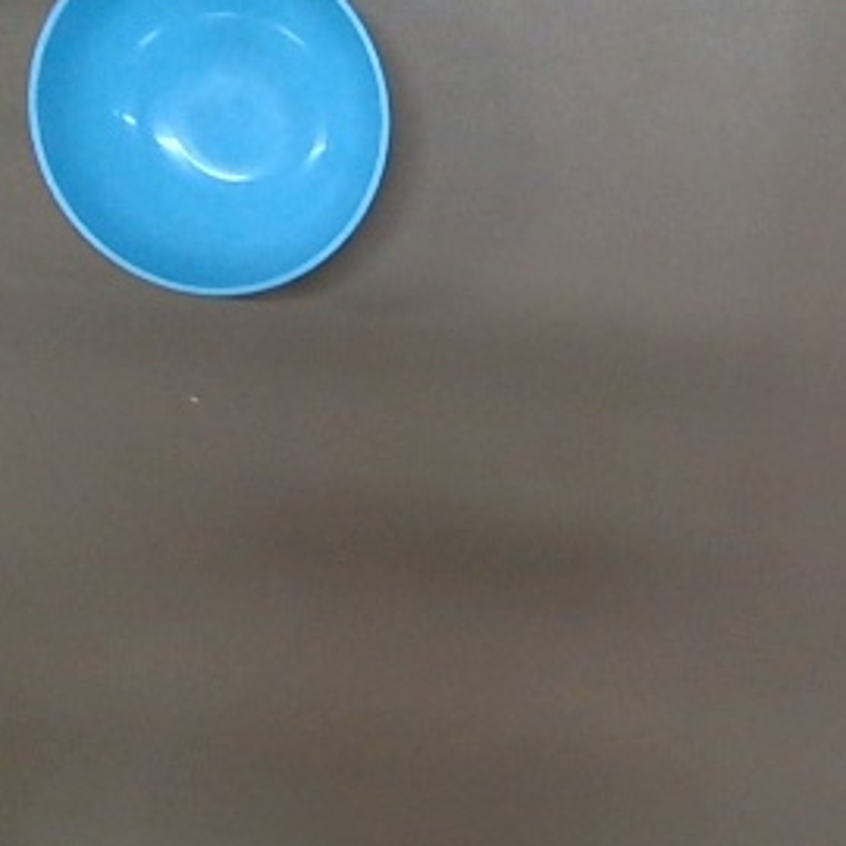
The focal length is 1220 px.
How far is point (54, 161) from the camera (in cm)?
45.9
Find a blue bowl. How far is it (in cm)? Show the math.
Location: (208, 111)
Endpoints: (29, 112), (390, 112)
Size in pixels = 390 - 29 = 361 px
Actual size: about 13.4 cm
Distance = focal length * actual size / size in pixels = 1220 * 13.4 / 361 = 45.3 cm
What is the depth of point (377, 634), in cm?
56.5
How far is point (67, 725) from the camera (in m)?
0.573
